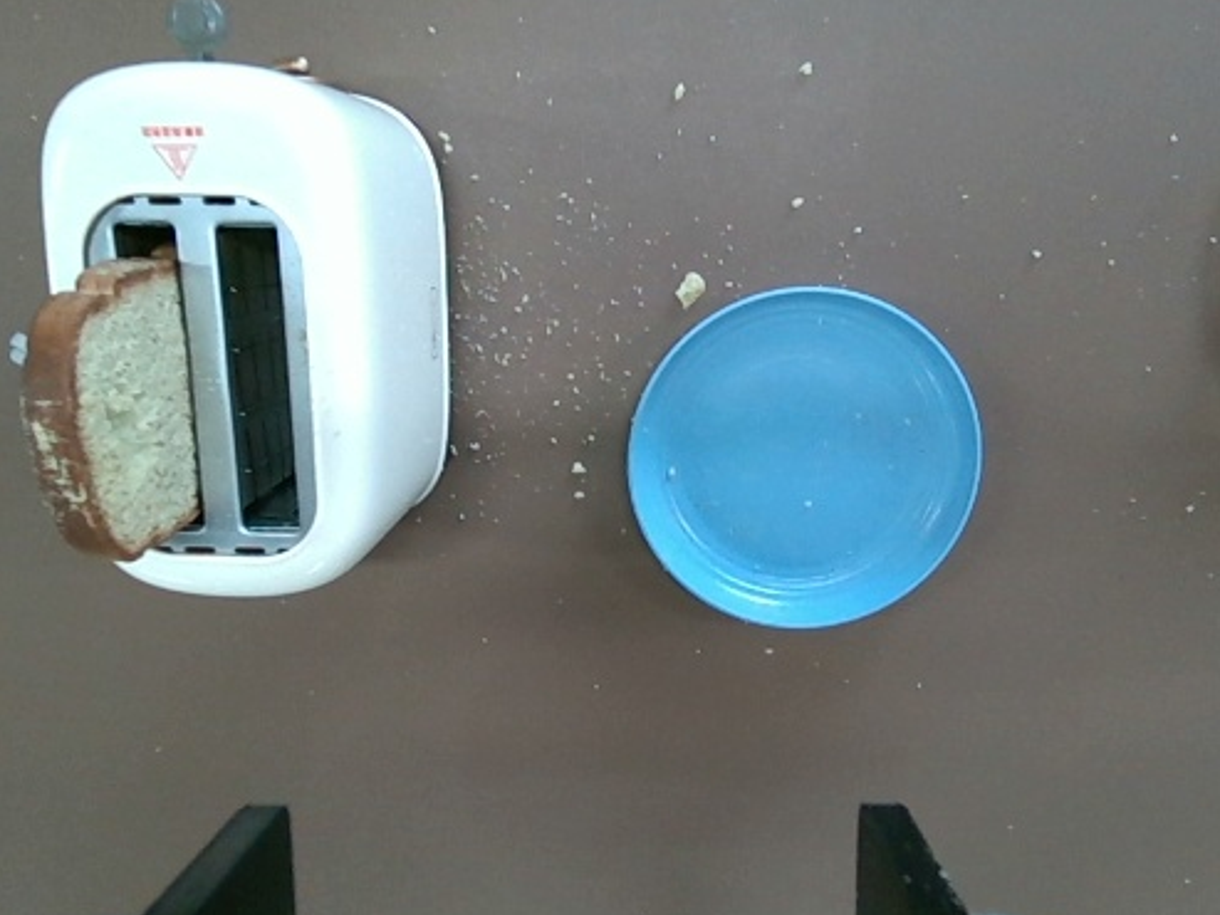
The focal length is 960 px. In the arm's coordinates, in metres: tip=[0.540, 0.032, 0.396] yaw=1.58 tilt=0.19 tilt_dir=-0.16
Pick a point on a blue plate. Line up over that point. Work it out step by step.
Blue plate: at (805, 429)
Spot straight below the gripper: (642, 382)
Gap right in the picture ≈ 0.093 m
Gap up in the picture ≈ -0.027 m
Picture right, in the arm's axes = (cos(yaw), sin(yaw)) = (cos(1.58), sin(1.58)) = (-0.009, 1.000)
Picture up, in the arm's axes = (-sin(yaw), cos(yaw)) = (-1.000, -0.009)
Move = gap right × picture right + gap up × picture up = 0.093 × (-0.009, 1.000) + (-0.027) × (-1.000, -0.009) = (0.026, 0.093) m
Target = tip + move = (0.540, 0.032) + (0.026, 0.093) = (0.566, 0.125) m
Distance to move = √(0.026² + 0.093²) = 0.097 m
Lined up to begin with (within 0.02 m)? 0.097 ≥ 0.02, so no
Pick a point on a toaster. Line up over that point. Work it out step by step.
Toaster: at (293, 194)
Spot straight below the gripper: (642, 382)
Gap right in the picture ≈ -0.131 m
Gap up in the picture ≈ 0.106 m
Picture right, in the arm's axes = (cos(yaw), sin(yaw)) = (cos(1.58), sin(1.58)) = (-0.009, 1.000)
Picture up, in the arm's axes = (-sin(yaw), cos(yaw)) = (-1.000, -0.009)
Move = gap right × picture right + gap up × picture up = -0.131 × (-0.009, 1.000) + 0.106 × (-1.000, -0.009) = (-0.105, -0.132) m
Target = tip + move = (0.540, 0.032) + (-0.105, -0.132) = (0.435, -0.100) m
Distance to move = √((-0.105)² + (-0.132)²) = 0.169 m
Lined up to begin with (within 0.02 m)? 0.169 ≥ 0.02, so no
